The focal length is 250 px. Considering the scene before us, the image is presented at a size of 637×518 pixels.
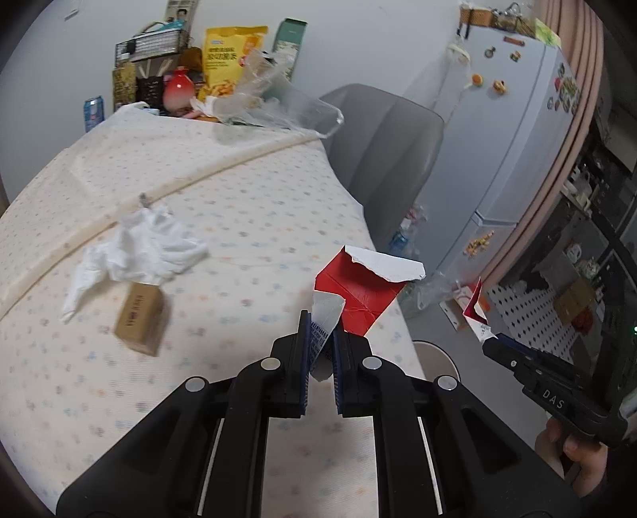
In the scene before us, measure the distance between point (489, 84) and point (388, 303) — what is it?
1.098 meters

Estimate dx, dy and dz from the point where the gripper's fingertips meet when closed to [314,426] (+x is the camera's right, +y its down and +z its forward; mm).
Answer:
(-2, 82, 7)

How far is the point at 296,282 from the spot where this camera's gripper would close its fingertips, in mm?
96

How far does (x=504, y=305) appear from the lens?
4.491 feet

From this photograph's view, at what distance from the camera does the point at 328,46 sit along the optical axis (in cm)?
70.2

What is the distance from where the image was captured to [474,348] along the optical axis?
107.1cm

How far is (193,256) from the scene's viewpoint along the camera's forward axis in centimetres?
19.5

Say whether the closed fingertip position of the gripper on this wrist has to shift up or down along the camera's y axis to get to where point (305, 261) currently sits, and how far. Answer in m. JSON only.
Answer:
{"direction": "up", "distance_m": 0.029}

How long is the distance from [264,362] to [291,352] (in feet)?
0.040

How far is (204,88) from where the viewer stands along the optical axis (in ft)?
1.871

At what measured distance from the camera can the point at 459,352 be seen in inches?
40.90

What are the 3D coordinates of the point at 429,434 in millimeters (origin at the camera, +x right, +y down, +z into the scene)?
(35, 57, 56)

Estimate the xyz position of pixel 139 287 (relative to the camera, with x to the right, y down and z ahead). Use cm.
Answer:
(-13.1, 2.4, 14.4)

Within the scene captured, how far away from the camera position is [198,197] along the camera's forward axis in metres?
0.281

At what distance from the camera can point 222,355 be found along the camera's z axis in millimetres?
160

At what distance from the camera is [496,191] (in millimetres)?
747

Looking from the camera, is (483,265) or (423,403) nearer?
(423,403)

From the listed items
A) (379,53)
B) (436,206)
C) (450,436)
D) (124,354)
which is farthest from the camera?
(436,206)

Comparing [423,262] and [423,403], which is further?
[423,262]

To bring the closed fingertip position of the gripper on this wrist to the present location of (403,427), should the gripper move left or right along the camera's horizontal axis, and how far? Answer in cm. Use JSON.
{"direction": "right", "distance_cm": 2.2}

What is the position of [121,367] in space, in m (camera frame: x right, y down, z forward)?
(-0.148, 0.084, 0.124)

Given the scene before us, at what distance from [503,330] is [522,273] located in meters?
0.639

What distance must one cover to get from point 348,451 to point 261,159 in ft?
1.360

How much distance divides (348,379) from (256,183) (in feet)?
1.021

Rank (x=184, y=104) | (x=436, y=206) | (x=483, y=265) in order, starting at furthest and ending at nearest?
(x=483, y=265) > (x=436, y=206) > (x=184, y=104)

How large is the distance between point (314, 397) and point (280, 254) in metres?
0.142

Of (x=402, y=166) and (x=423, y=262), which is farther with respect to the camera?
(x=423, y=262)
